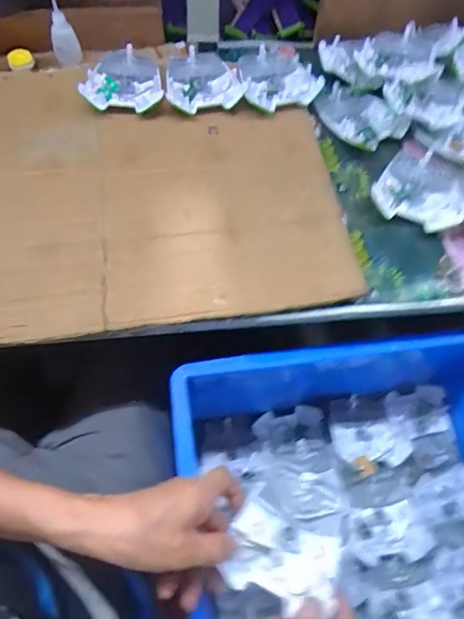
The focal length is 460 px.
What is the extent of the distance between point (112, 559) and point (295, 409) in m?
0.398

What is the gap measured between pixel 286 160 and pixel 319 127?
0.079 m

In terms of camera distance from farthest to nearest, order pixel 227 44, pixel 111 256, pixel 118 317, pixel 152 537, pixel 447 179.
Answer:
pixel 227 44
pixel 447 179
pixel 111 256
pixel 118 317
pixel 152 537

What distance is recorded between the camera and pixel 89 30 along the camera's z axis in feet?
2.110

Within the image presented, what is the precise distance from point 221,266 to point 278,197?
0.113 m

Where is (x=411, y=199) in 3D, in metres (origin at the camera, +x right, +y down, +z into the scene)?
(0.209, -0.128, 0.536)

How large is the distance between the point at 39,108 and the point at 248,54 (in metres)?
0.287

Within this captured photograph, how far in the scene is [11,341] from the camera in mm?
443

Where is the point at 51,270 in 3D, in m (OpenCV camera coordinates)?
(-0.191, -0.041, 0.488)

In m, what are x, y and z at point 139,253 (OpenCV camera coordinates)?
(-0.100, -0.061, 0.499)

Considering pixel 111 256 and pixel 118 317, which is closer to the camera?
pixel 118 317

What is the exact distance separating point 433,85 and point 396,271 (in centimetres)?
26.6

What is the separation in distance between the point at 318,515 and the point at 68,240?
0.371 metres

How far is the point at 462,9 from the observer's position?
0.640 metres

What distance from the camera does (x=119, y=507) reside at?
14.36 inches

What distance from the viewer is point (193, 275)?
492mm

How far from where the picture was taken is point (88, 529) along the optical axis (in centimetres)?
34.8

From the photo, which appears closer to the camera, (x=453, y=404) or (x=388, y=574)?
(x=388, y=574)

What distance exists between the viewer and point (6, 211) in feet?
1.658

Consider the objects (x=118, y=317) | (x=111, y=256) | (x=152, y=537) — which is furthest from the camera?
(x=111, y=256)

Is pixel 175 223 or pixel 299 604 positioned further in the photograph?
pixel 175 223

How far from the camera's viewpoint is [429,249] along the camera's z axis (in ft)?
1.700

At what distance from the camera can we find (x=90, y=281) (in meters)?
0.477
